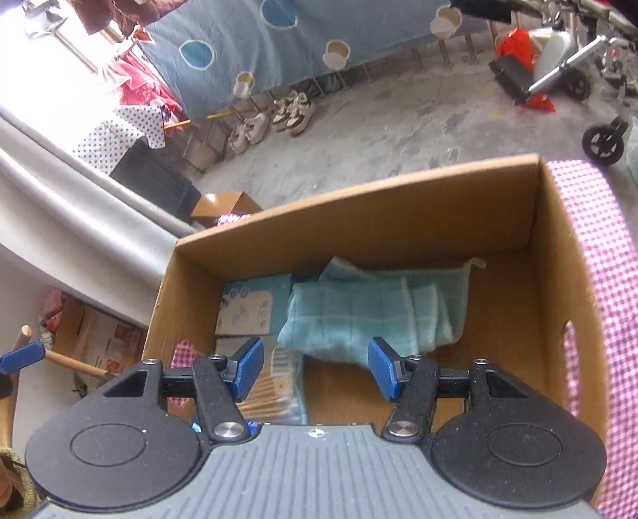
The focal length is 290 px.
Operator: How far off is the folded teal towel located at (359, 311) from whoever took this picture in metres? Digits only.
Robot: 0.261
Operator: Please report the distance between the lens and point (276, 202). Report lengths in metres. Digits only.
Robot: 1.224
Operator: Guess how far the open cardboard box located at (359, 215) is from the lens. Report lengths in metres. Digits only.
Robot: 0.229
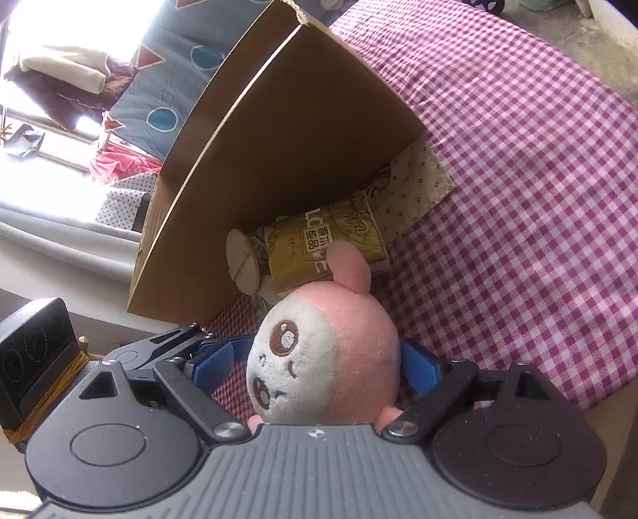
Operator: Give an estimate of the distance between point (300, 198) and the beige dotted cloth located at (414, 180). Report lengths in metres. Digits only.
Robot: 0.087
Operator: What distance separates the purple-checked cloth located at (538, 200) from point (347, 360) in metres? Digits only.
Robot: 0.128
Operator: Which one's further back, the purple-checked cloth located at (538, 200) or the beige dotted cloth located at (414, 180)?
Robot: beige dotted cloth
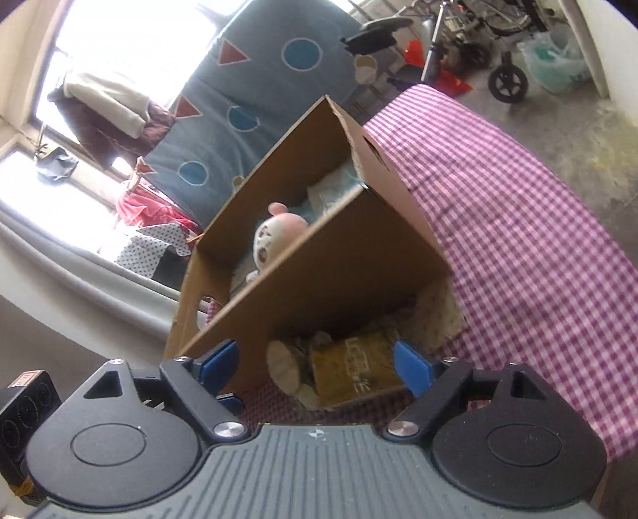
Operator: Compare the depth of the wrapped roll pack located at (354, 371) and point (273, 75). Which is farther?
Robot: point (273, 75)
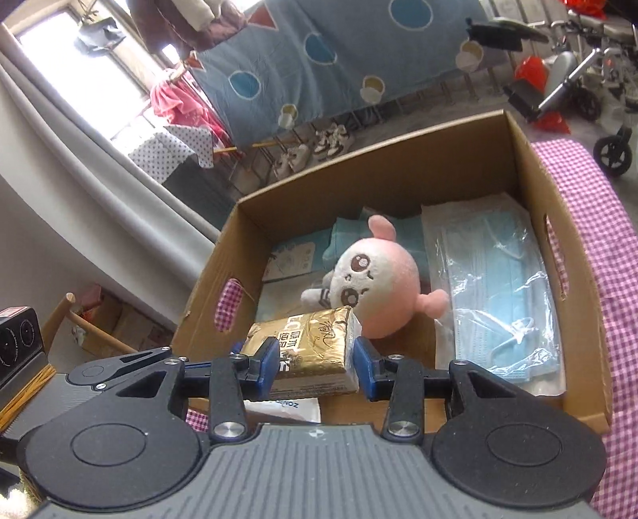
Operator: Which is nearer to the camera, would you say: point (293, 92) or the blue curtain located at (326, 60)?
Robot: blue curtain located at (326, 60)
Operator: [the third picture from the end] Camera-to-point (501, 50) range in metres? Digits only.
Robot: 0.146
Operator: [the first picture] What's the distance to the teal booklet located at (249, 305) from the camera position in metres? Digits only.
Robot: 0.341
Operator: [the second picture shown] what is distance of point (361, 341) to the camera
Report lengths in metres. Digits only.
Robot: 0.115
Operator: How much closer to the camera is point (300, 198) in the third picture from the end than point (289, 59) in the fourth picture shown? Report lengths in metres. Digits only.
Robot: 1.119
